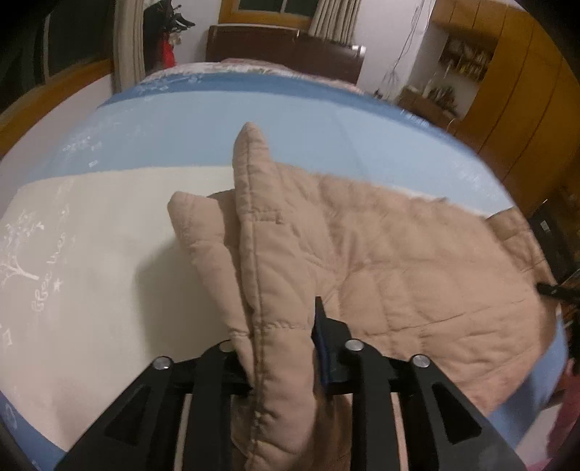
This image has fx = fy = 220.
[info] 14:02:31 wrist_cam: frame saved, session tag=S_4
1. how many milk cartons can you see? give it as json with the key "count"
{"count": 0}
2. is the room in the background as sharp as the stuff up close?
no, the background looks softer and blurrier than the things up close.
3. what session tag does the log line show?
the session tag is S_4.
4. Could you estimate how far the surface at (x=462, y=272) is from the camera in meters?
0.18m
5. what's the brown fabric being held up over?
it's being held up over a bed with a blue and cream cover.
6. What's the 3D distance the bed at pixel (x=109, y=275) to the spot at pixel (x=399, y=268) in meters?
0.26m
